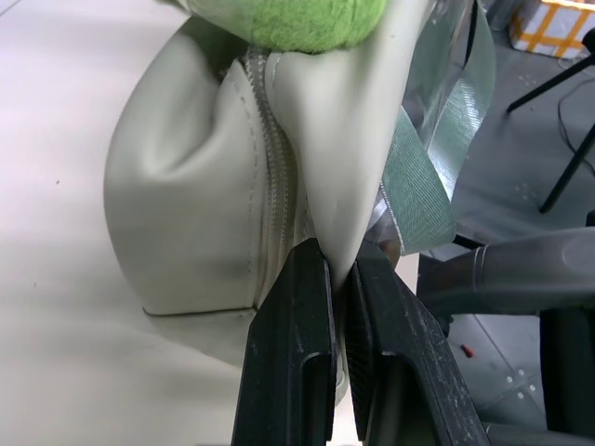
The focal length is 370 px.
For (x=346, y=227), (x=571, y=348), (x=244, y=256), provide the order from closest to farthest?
(x=346, y=227) → (x=244, y=256) → (x=571, y=348)

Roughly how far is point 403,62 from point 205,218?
62 mm

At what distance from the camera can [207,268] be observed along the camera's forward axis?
110 mm

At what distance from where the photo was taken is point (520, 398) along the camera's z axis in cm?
87.1

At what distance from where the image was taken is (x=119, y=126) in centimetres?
9.6

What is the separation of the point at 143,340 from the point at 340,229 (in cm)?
16.2

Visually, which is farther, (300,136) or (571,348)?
(571,348)

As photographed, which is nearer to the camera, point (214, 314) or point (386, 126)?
point (386, 126)

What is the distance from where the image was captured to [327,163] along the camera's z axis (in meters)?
0.076

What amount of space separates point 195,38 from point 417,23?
0.058m

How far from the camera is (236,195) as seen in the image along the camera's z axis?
0.094m

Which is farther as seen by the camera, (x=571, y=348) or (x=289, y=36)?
(x=571, y=348)

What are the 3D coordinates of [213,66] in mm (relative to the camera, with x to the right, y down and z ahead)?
(-22, -42, 96)

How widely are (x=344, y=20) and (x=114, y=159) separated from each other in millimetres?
65

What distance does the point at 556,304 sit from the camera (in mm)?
430

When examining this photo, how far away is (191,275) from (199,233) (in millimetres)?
18

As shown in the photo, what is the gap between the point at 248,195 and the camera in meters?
0.094

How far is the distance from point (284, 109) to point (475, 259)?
0.486 m

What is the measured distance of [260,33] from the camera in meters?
0.084

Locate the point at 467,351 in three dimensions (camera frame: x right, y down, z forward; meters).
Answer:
(0.422, 0.320, 0.912)

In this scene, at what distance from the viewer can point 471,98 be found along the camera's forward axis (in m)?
0.179

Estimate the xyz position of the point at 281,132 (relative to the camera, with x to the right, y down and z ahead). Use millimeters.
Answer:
(-4, -22, 88)

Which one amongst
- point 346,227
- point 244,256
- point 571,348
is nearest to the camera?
point 346,227
